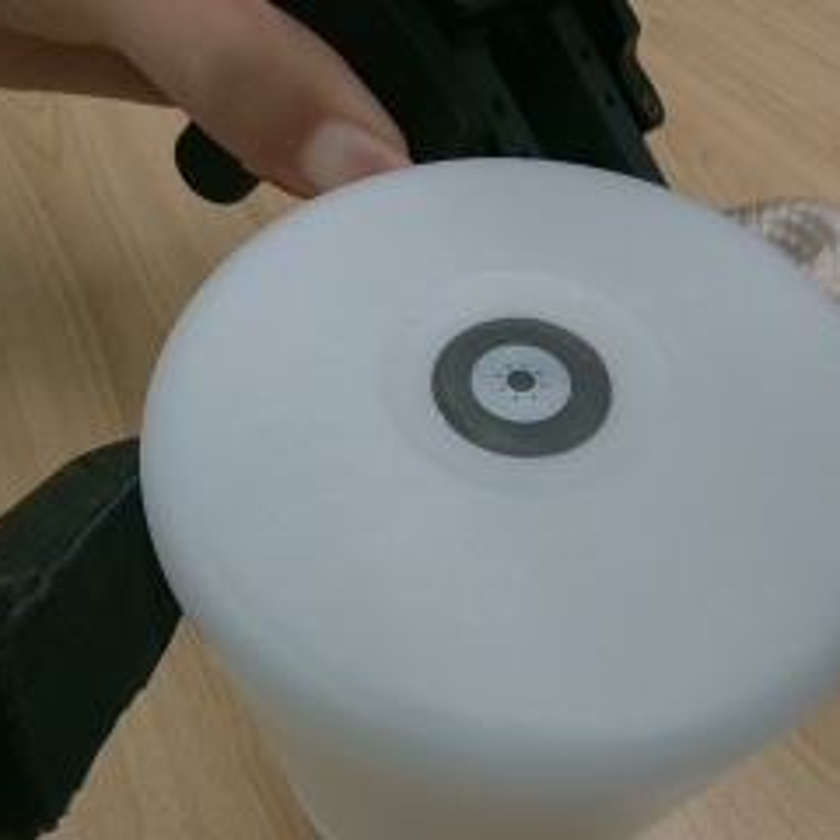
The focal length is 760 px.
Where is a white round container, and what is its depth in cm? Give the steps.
Pixel: (526, 460)
Opposite edges: (228, 666), (826, 303)
Apparent size = √((826 − 228)² + (666 − 303)²) = 700 px
Physical size ≈ 7.0 cm
Distance from the camera = focal length × physical size ÷ apparent size = 760 × 7.0 ÷ 700 = 7.6 cm
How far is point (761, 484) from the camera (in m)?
0.07
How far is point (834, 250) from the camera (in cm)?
13.1
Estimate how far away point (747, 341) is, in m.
0.08
